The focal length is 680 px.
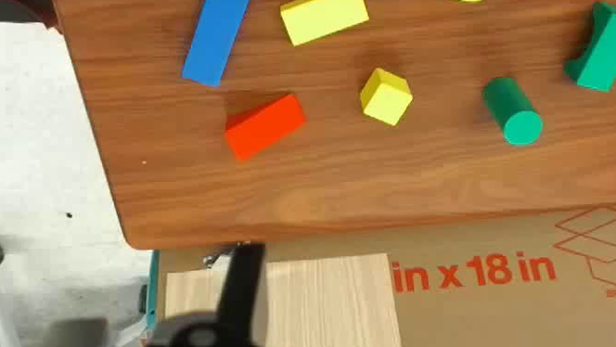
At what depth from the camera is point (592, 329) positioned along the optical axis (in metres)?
0.578

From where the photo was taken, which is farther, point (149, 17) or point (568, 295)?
point (568, 295)

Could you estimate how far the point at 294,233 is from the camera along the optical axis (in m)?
0.653

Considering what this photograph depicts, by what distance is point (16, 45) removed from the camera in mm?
1363

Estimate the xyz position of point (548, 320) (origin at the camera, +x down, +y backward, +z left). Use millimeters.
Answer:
(130, -589, -213)

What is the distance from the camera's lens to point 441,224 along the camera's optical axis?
65.6 cm

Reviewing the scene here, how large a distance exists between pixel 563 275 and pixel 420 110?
0.669 ft

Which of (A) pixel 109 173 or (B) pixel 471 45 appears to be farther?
(A) pixel 109 173

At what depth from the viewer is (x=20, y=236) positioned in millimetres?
1608

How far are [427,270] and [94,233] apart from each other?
45.35 inches

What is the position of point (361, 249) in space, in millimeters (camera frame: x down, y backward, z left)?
(73, -651, -51)

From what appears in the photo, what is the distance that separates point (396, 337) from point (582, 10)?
31.3 cm

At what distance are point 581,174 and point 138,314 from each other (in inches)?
53.76

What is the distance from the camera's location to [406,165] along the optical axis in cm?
61.1

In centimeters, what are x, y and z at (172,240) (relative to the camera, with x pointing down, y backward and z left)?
(6.4, -65.5, 12.9)

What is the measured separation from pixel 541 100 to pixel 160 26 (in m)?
0.320

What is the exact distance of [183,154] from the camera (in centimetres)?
60.4

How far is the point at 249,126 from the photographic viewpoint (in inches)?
22.69

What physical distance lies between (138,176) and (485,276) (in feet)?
1.078

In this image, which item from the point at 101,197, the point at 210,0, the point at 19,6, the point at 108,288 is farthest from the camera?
the point at 108,288

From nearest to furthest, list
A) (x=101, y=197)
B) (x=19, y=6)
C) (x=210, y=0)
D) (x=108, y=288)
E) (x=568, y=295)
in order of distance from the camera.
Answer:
(x=210, y=0) < (x=568, y=295) < (x=19, y=6) < (x=101, y=197) < (x=108, y=288)

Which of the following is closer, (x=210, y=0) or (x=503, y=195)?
(x=210, y=0)

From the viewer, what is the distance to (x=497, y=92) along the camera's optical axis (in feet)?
1.813
